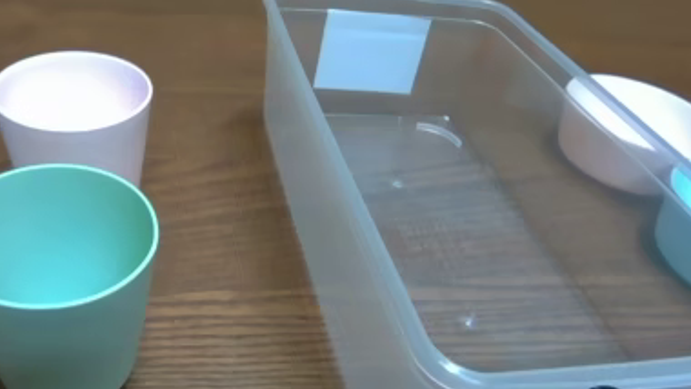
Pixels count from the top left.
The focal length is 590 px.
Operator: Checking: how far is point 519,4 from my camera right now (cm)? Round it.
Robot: The scene depth at point 519,4 is 68 cm.
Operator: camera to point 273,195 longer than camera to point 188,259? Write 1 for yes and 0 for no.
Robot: 1
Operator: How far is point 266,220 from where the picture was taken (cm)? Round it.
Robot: The camera is separated from point 266,220 by 36 cm.
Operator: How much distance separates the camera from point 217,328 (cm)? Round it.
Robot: Seen from the camera, point 217,328 lies at a depth of 29 cm.
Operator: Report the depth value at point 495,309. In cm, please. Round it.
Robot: The depth of point 495,309 is 34 cm.
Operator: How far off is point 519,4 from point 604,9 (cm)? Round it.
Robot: Measured point to point, point 604,9 and point 519,4 are 11 cm apart.
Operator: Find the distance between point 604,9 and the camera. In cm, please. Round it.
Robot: In this image, the depth of point 604,9 is roughly 71 cm.
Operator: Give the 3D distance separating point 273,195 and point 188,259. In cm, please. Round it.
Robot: The distance of point 273,195 from point 188,259 is about 8 cm.
